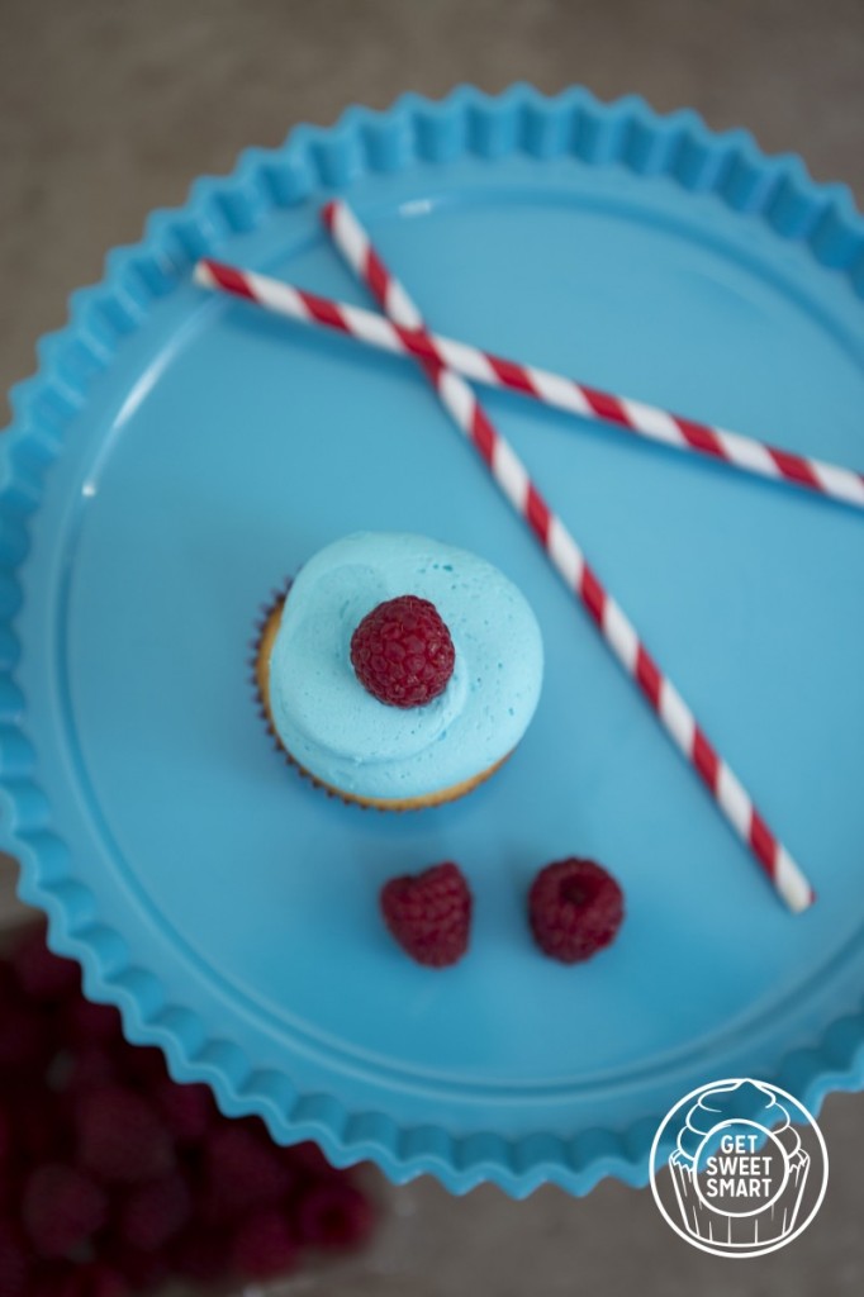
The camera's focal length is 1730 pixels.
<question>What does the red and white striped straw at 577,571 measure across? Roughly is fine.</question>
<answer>6 millimetres</answer>
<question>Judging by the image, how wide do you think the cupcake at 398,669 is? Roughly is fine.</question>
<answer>63 millimetres</answer>
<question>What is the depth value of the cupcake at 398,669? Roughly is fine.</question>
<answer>357 millimetres</answer>
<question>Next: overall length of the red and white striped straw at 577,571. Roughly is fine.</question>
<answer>202 millimetres</answer>
